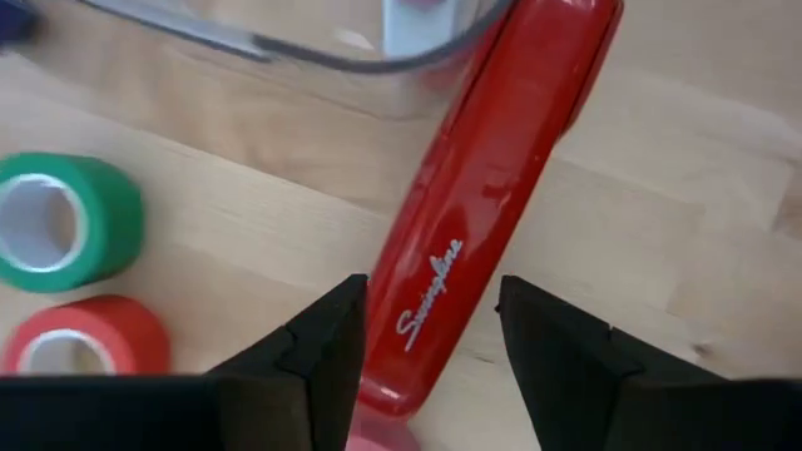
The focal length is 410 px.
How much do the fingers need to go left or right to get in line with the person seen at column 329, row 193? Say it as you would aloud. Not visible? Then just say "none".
none
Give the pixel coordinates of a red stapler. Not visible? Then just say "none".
column 501, row 188
